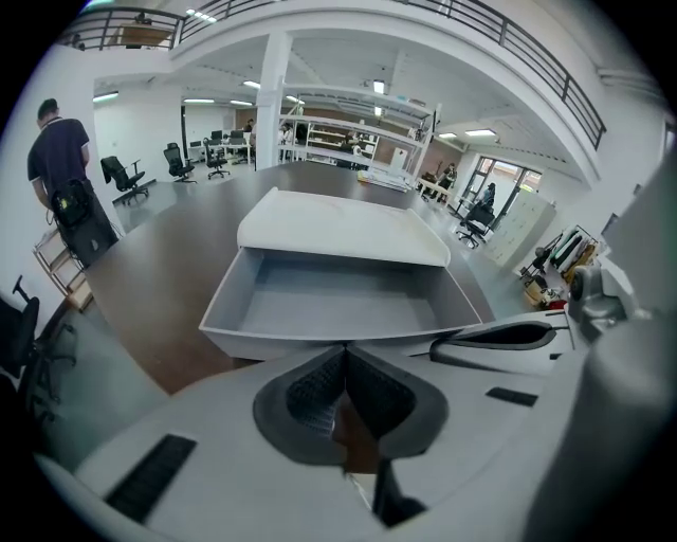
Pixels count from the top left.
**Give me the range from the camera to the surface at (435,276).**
7.6 inches

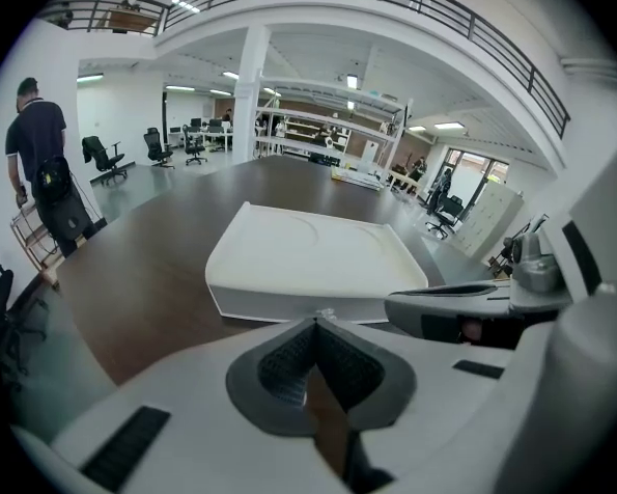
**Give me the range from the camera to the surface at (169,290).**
7.0 inches

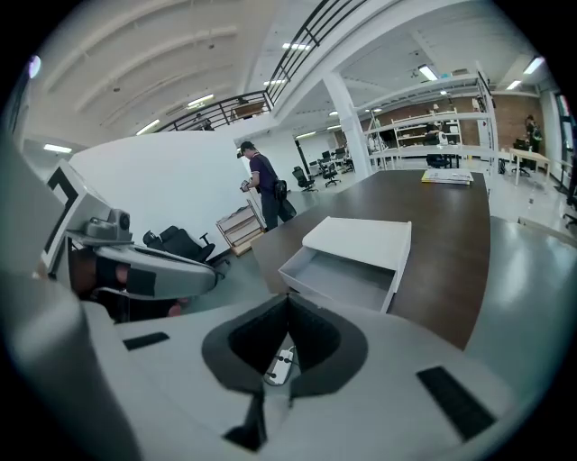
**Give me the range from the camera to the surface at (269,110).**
148.4 inches

